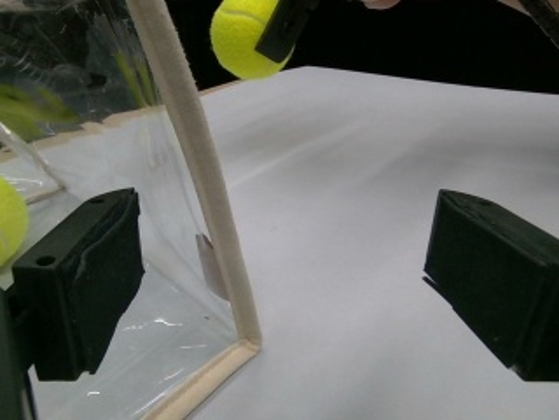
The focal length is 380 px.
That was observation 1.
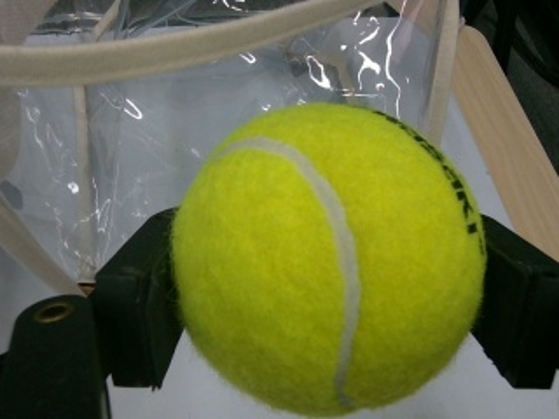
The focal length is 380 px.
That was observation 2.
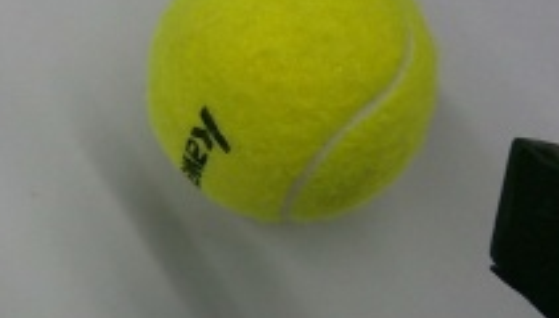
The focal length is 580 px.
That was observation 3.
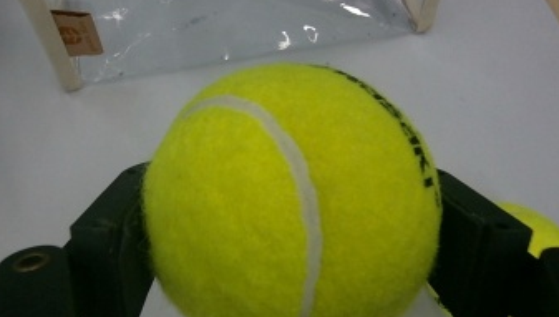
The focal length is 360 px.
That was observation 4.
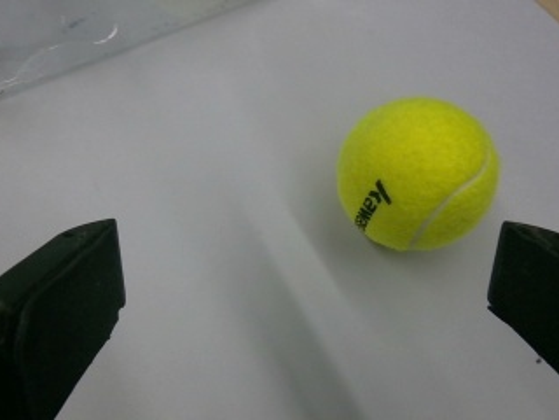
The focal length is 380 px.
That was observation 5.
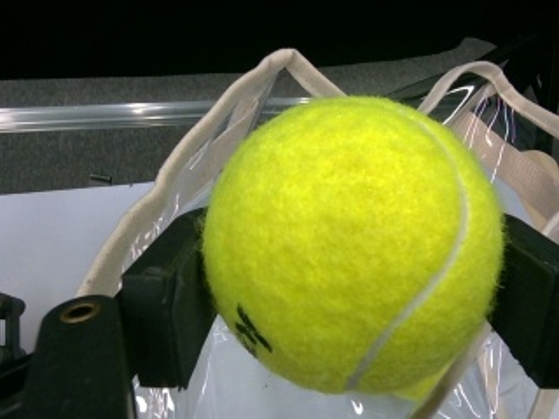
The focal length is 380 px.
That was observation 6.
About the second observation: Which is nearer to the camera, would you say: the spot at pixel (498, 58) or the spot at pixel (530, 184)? the spot at pixel (530, 184)
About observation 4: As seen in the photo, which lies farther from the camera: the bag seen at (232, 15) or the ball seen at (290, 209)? the bag
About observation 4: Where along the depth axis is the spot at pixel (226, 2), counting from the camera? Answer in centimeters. approx. 24.9 cm
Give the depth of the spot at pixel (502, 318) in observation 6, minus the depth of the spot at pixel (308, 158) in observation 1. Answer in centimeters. -29.4 cm
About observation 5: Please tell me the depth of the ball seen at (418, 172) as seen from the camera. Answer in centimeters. approx. 13.5 cm
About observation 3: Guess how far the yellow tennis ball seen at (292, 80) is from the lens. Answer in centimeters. approx. 10.6 cm
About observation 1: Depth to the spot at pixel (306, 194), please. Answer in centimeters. approx. 31.6 cm
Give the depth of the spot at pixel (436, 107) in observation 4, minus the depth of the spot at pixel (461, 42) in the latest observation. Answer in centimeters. -114.1 cm
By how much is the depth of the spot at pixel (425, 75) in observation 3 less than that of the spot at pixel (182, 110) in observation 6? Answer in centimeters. 111.0 cm
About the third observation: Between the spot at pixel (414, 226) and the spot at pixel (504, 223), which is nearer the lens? the spot at pixel (504, 223)
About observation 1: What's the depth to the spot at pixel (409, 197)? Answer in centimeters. approx. 31.3 cm
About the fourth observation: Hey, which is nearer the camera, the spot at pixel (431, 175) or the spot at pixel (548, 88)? the spot at pixel (431, 175)
